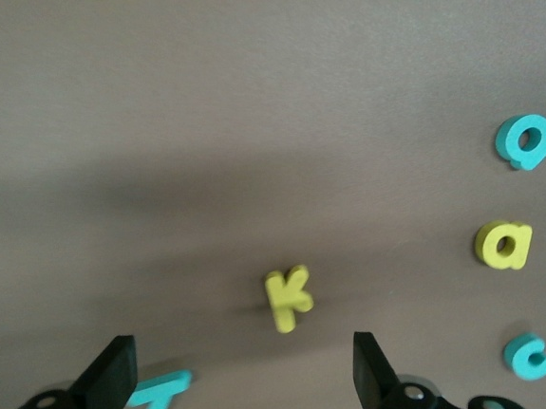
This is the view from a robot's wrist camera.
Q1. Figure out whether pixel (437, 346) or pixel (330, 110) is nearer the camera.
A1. pixel (330, 110)

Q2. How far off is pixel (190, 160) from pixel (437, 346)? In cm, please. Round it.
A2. 17

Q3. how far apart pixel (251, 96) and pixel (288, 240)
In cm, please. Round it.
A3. 8

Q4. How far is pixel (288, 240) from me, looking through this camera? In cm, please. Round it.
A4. 19

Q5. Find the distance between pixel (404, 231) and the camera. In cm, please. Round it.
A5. 20

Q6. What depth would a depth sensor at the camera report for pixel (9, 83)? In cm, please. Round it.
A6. 17

